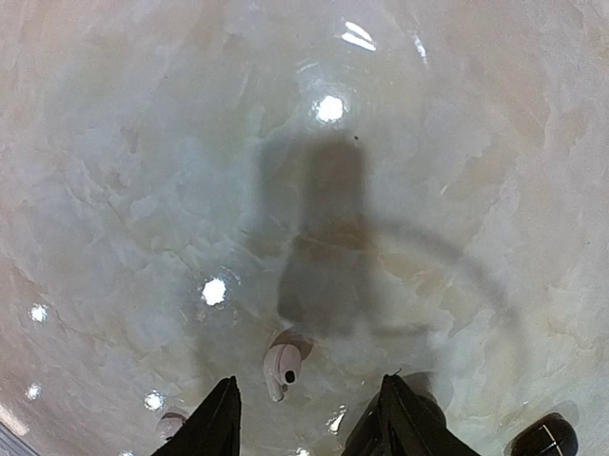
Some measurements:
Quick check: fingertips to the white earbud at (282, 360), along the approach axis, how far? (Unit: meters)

approximately 0.028 m

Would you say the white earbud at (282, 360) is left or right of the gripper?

left

